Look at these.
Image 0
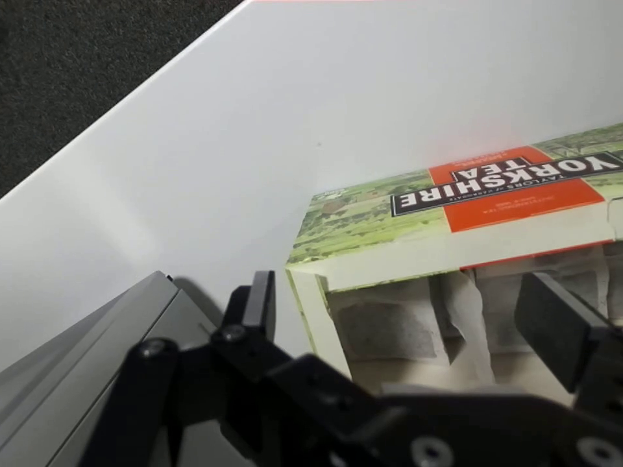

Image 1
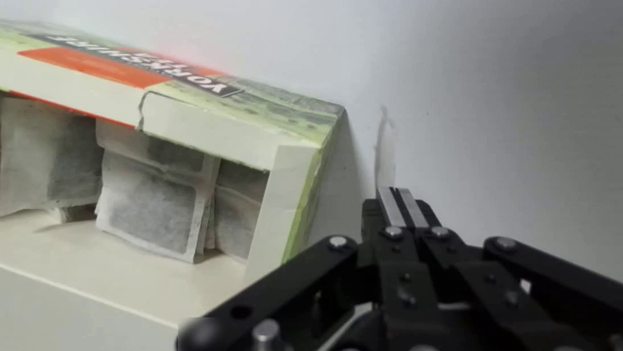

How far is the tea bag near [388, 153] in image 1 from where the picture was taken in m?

0.313

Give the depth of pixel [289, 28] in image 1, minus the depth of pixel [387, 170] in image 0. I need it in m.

-0.051

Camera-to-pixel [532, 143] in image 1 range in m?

0.293

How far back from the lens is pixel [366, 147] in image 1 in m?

0.314

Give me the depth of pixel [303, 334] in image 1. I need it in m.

0.108

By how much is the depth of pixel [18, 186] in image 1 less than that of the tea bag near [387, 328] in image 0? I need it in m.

0.058

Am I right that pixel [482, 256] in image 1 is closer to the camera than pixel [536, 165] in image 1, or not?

yes

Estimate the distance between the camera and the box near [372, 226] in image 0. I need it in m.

0.266

